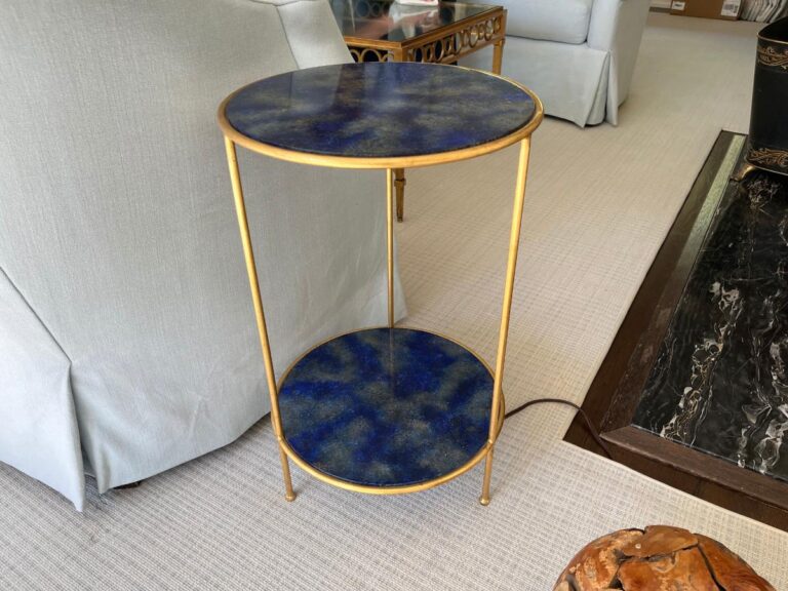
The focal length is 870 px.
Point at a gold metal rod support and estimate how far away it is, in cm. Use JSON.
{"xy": [507, 313], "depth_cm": 123.7}
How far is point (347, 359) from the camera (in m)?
1.58
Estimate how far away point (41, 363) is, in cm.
127.0
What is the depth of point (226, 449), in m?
1.56
